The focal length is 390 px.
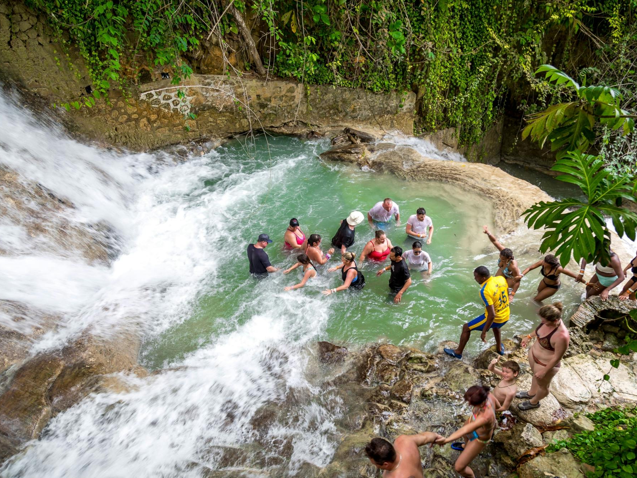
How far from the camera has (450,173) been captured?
8811 mm

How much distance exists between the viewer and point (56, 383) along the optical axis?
4.43 m

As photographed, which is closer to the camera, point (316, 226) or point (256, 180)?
point (316, 226)

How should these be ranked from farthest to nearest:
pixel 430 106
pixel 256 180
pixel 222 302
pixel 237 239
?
pixel 430 106, pixel 256 180, pixel 237 239, pixel 222 302

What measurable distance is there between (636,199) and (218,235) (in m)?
6.49

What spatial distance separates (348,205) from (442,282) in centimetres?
274

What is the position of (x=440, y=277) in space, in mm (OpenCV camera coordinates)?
(2067, 651, 6636)

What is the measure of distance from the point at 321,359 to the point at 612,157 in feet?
27.8

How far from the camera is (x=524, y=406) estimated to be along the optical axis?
4.02m

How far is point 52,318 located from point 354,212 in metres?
4.85

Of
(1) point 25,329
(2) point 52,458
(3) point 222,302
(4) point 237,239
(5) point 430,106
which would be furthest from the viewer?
(5) point 430,106

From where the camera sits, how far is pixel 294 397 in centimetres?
465

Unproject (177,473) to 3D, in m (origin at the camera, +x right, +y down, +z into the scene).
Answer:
(-1.42, 2.36, 3.85)

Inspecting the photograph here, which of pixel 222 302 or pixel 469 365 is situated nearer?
pixel 469 365

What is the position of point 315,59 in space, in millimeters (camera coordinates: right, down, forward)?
(-68, -4420, 9547)

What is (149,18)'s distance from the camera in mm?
7833

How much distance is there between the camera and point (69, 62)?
8318 mm

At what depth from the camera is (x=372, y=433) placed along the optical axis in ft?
13.5

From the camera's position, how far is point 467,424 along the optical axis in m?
3.54

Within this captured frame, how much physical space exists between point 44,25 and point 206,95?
3.50m

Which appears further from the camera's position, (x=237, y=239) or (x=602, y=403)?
(x=237, y=239)

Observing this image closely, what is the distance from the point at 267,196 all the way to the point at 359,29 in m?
5.27

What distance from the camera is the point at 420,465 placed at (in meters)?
3.29
